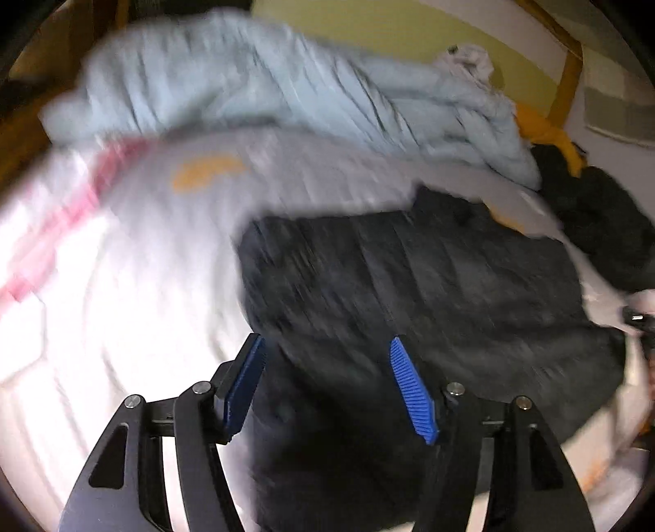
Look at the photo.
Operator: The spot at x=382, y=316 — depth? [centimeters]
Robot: It's about 20.1 cm away.
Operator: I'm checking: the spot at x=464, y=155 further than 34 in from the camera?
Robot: no
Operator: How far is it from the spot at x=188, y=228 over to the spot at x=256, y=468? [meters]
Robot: Best guess: 0.275 m.
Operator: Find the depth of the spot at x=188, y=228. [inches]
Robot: 11.1 in.
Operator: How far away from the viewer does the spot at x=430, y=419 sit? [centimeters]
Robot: 6.2 cm or so.
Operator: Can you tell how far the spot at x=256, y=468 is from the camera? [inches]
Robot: The depth is 5.2 in.
